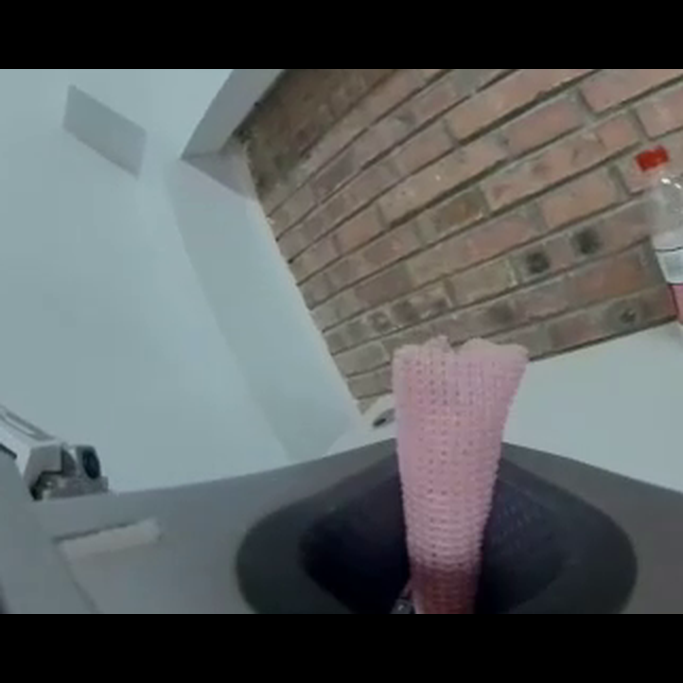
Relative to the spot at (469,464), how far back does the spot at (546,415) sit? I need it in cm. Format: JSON {"value_cm": 24.0}
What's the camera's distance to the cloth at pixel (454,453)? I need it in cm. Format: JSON {"value_cm": 7.3}
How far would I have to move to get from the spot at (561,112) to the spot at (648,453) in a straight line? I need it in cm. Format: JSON {"value_cm": 41.5}
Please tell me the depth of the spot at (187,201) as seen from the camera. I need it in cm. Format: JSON {"value_cm": 65.7}
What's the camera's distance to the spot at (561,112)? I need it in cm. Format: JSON {"value_cm": 27.7}
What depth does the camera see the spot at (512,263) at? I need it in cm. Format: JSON {"value_cm": 40.8}
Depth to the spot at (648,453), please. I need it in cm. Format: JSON {"value_cm": 17.7}
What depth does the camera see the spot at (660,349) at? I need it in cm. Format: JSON {"value_cm": 25.6}
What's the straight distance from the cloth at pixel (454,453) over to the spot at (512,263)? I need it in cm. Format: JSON {"value_cm": 42.4}
